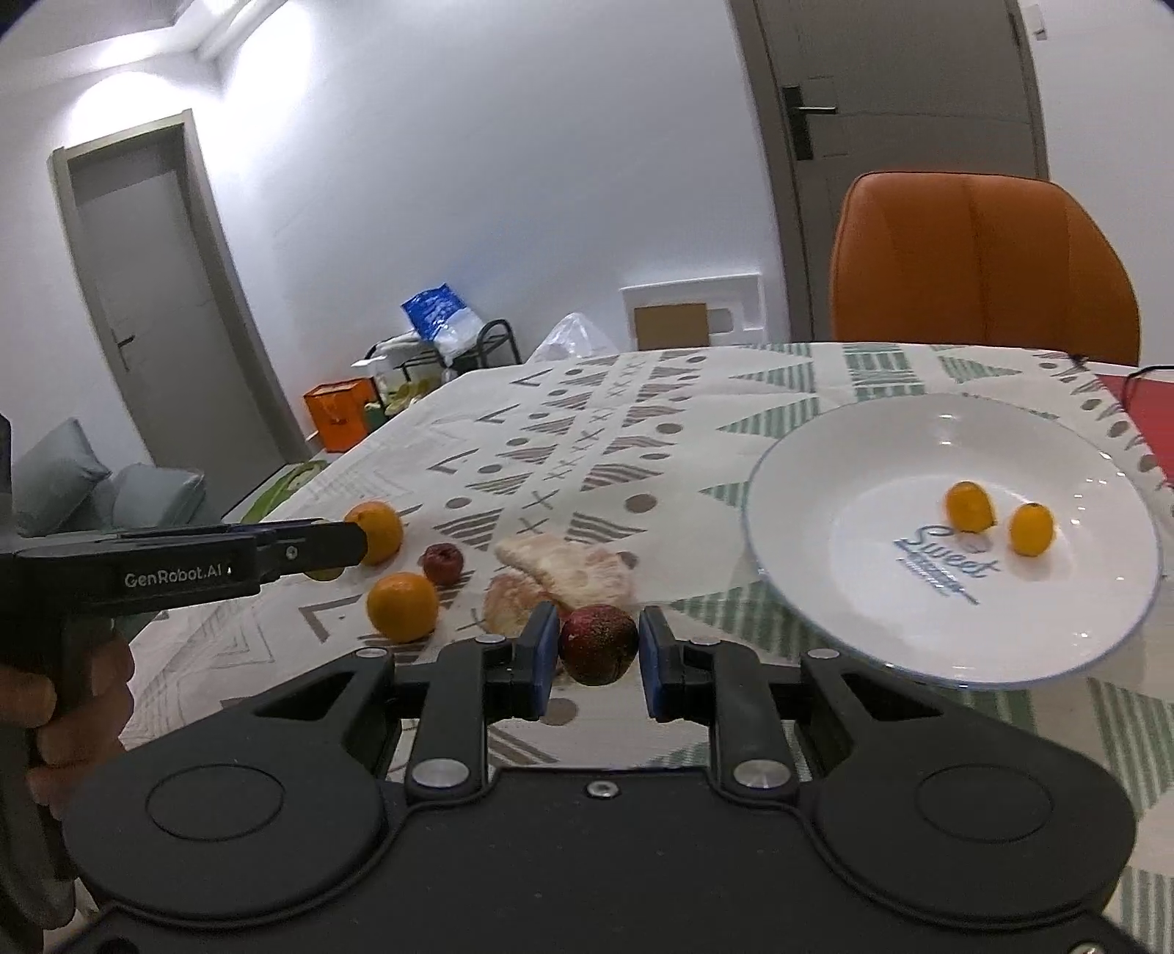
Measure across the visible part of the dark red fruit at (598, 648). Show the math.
True size ≈ 1.9 cm
Opposite edges: (598, 605), (598, 685)
Size in the image = 685 - 605 = 80 px
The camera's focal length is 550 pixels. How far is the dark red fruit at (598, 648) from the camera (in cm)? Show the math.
Distance from the camera = focal length × true size / size in the image = 550 × 1.9 / 80 = 13.1 cm
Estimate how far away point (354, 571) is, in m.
0.336
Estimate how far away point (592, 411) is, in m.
0.455
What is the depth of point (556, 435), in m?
0.436
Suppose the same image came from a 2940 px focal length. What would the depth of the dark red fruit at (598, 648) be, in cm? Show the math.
Distance from the camera = focal length × true size / size in the image = 2940 × 1.9 / 80 = 69.8 cm
